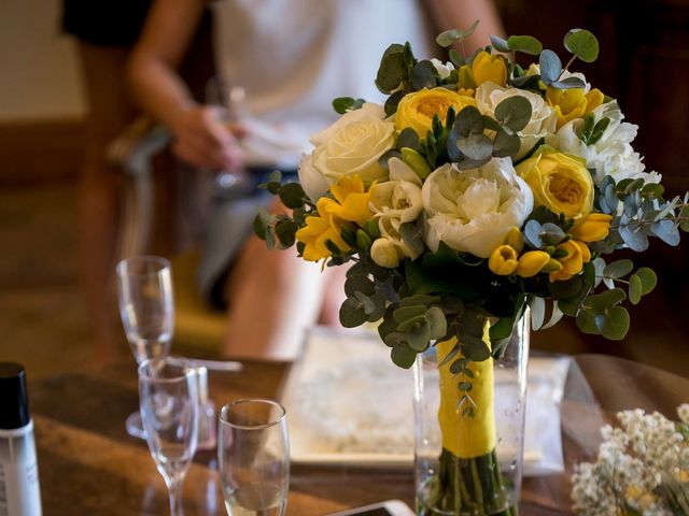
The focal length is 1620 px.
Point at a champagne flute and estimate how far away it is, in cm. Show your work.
Pixel: (146, 314)
Endpoints: (142, 436), (146, 256)
Size in pixels = √((146 − 142)² + (436 − 256)²) = 180 px
Actual size ≈ 20.0 cm
Depth = focal length × actual size ÷ size in pixels = 1620 × 20.0 ÷ 180 = 180.0 cm
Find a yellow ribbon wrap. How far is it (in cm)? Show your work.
Pixel: (481, 395)
Endpoints: (469, 458), (486, 321)
Size in pixels = √((486 − 469)² + (458 − 321)²) = 138 px
Actual size ≈ 12.0 cm
Depth = focal length × actual size ÷ size in pixels = 1620 × 12.0 ÷ 138 = 140.9 cm
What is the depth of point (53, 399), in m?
1.80
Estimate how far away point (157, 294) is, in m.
1.80
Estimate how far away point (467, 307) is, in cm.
130.6
